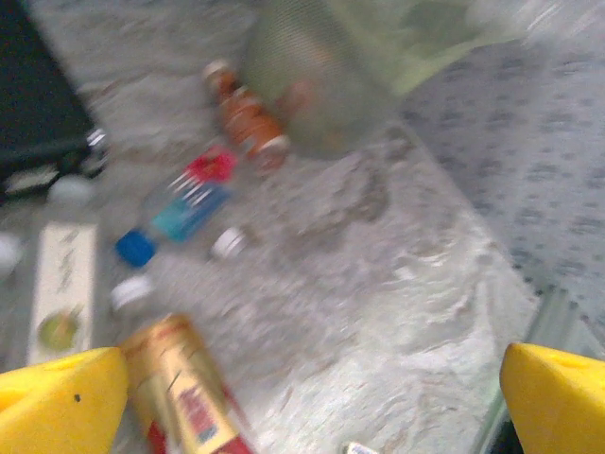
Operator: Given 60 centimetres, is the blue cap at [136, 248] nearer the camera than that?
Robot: Yes
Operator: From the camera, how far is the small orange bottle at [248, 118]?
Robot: Around 42.4 centimetres
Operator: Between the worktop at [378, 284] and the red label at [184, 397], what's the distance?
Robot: Around 28.7 centimetres
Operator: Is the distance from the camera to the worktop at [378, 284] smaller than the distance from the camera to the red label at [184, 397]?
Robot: No
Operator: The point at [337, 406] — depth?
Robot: Around 38.1 centimetres
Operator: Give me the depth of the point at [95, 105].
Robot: Around 40.3 centimetres
